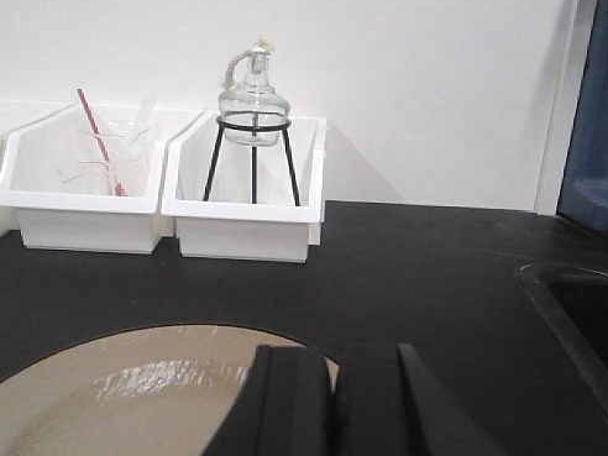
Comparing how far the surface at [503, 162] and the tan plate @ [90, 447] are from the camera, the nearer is the tan plate @ [90, 447].
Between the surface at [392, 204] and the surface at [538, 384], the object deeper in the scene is the surface at [392, 204].
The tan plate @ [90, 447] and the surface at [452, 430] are 31.7 centimetres apart.
